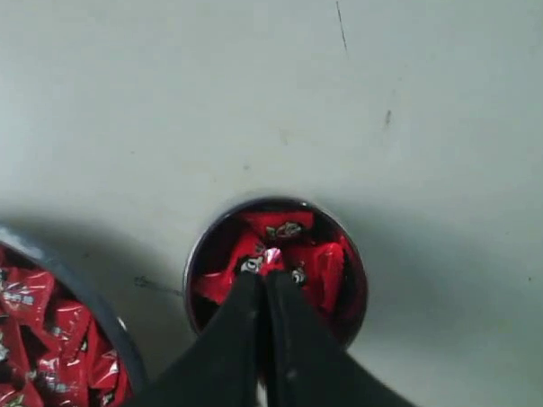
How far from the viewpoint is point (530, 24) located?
0.249 metres

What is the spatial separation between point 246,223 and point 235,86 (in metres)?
0.099

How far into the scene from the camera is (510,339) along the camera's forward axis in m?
0.247

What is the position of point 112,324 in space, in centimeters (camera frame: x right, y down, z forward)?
(-6.9, 5.3, 19.5)

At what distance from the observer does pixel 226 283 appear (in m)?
0.165

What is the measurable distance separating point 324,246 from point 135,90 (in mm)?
139

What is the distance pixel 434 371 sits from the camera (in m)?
0.244

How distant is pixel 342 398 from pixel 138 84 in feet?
0.685

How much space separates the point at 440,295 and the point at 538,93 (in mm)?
125

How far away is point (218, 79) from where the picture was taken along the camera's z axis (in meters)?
0.237

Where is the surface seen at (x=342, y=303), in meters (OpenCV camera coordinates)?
(0.026, 0.036, 0.161)

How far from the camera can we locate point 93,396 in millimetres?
213

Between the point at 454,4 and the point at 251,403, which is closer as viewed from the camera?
the point at 251,403

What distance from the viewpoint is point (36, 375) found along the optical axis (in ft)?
0.702

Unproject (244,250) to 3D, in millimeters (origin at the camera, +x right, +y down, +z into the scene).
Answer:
(-10, 18, 169)

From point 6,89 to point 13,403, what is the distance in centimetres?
15.5

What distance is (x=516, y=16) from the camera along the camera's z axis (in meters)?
0.249

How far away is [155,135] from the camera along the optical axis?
0.235 metres

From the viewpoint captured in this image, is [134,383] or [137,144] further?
[137,144]

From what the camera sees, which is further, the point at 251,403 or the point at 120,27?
the point at 120,27

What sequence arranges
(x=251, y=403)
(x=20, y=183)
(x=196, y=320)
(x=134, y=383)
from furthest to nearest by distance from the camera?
(x=20, y=183)
(x=134, y=383)
(x=196, y=320)
(x=251, y=403)

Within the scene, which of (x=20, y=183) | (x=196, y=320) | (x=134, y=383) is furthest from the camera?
(x=20, y=183)
